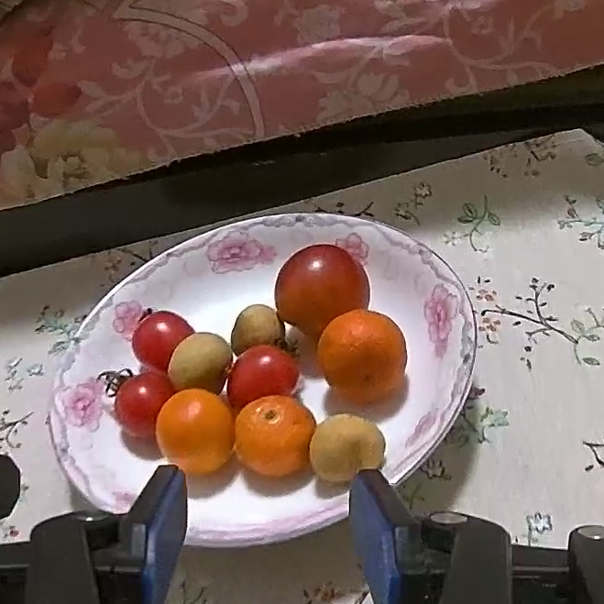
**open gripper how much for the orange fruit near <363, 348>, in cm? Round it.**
About 4 centimetres

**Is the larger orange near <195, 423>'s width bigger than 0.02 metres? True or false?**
True

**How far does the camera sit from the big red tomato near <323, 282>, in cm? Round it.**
About 29 centimetres

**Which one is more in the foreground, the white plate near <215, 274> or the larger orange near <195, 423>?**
The larger orange

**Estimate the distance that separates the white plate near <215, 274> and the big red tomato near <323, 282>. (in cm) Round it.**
About 8 centimetres

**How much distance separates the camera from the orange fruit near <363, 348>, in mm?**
About 264 millimetres

